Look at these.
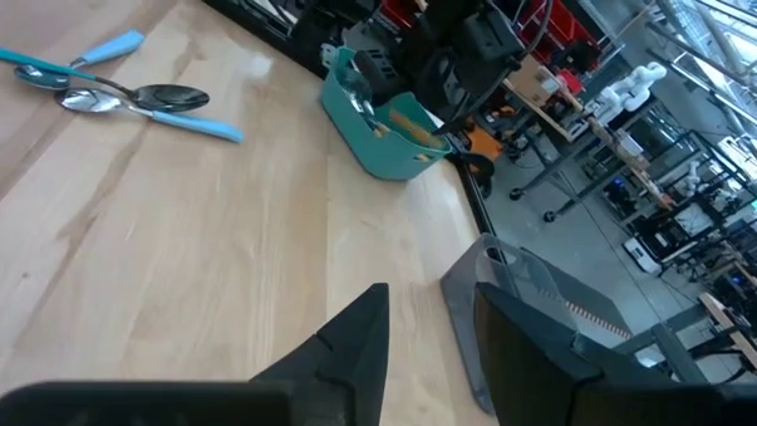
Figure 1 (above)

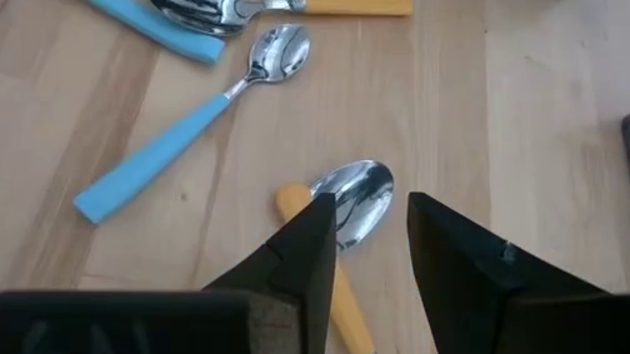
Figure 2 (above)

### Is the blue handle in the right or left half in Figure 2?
left

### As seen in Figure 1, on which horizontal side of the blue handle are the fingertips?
right

